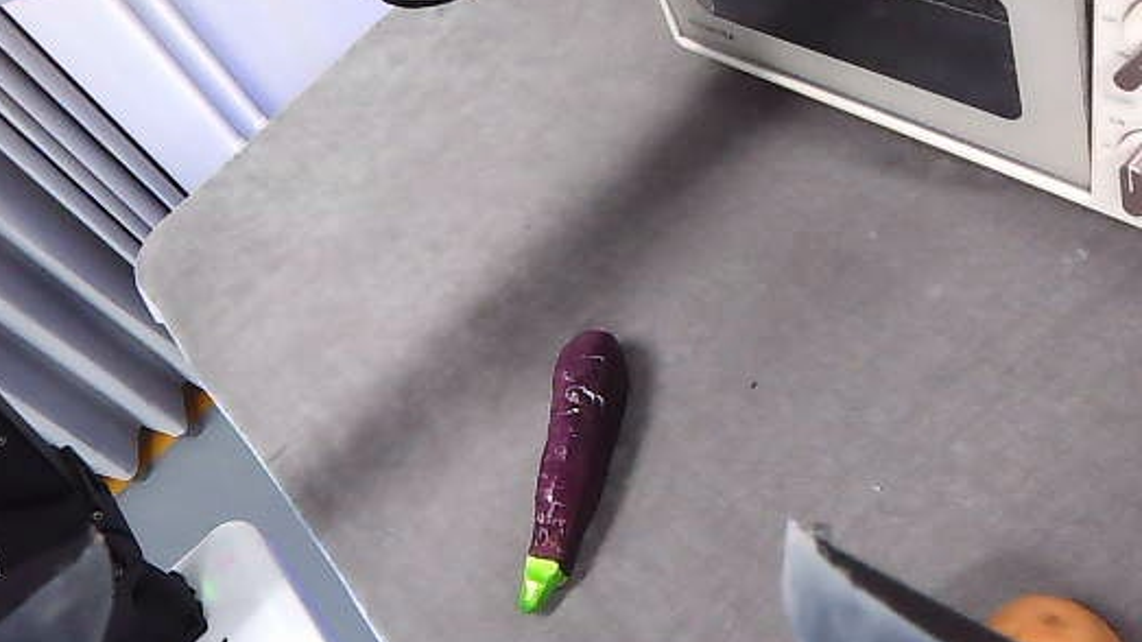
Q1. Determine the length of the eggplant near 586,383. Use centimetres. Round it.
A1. About 15 cm, I think.

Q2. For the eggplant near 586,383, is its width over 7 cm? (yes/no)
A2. no

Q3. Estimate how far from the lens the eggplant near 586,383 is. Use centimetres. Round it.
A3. I'd say 56 cm.

